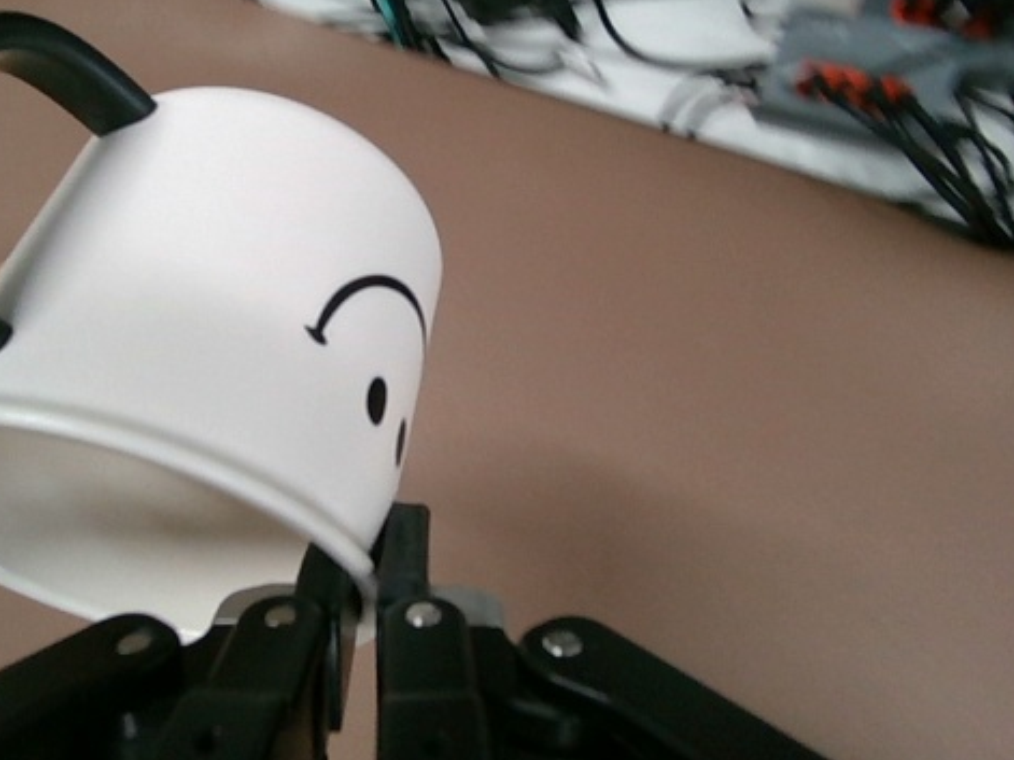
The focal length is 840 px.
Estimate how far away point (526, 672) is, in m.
0.109
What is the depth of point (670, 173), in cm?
48.1
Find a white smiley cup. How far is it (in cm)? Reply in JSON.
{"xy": [171, 403], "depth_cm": 12.1}
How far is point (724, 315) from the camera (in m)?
0.447
